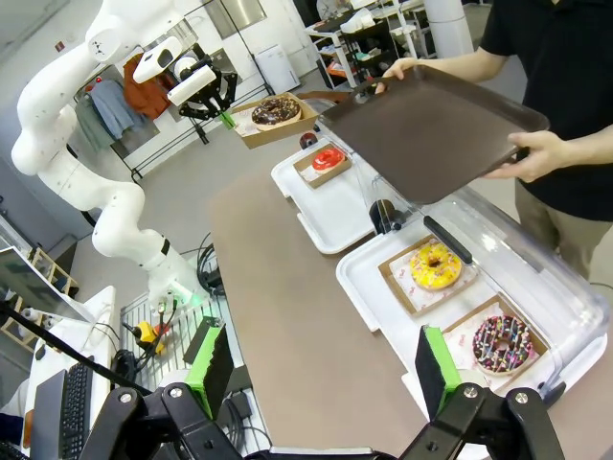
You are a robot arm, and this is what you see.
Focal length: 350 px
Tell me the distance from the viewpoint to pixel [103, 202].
33.2 inches
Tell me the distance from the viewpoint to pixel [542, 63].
17.4 inches
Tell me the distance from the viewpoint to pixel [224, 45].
137.1 inches
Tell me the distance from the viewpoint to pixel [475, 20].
142.0 inches
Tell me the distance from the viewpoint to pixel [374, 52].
109.7 inches
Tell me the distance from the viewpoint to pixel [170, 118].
149.2 inches
